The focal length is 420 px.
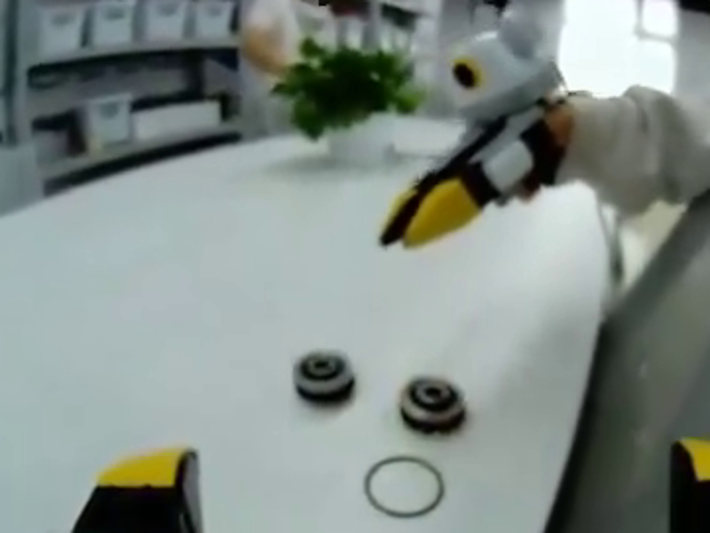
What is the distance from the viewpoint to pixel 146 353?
0.329m

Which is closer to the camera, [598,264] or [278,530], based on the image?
[278,530]

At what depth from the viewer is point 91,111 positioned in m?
1.864

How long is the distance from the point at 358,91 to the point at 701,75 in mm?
4823

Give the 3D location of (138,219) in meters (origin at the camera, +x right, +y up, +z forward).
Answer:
(-0.385, 0.079, 0.666)

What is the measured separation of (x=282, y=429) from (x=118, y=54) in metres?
2.327

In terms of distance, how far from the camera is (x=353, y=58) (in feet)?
2.819

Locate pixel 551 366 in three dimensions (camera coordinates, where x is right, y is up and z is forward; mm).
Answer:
(153, -81, 298)

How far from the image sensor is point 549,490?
0.196 meters

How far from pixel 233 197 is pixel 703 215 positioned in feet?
2.363

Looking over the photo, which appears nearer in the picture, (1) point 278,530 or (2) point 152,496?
(2) point 152,496

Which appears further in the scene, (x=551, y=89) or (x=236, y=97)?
(x=236, y=97)

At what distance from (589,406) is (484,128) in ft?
0.789

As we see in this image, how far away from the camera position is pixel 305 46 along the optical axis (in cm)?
87.5

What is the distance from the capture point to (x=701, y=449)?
75 mm

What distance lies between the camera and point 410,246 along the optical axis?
25.6cm

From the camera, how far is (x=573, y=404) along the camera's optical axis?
257mm

